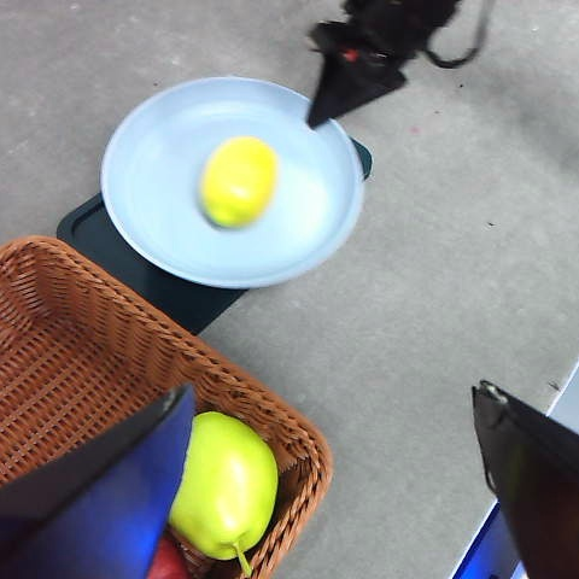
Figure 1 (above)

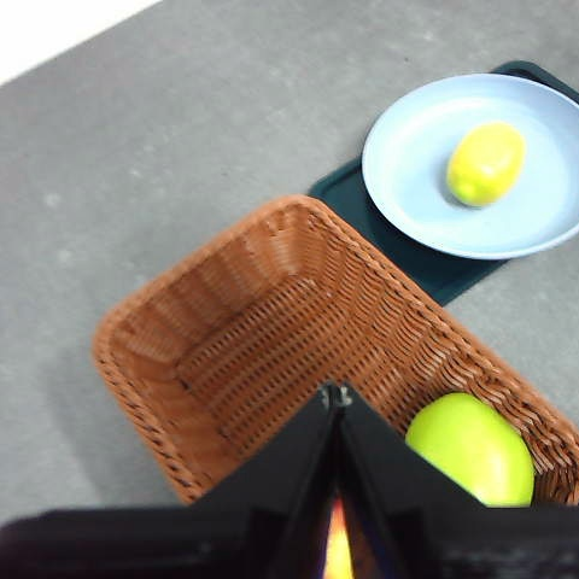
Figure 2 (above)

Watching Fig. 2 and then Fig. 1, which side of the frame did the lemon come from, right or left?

right

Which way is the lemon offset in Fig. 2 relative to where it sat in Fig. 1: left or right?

right

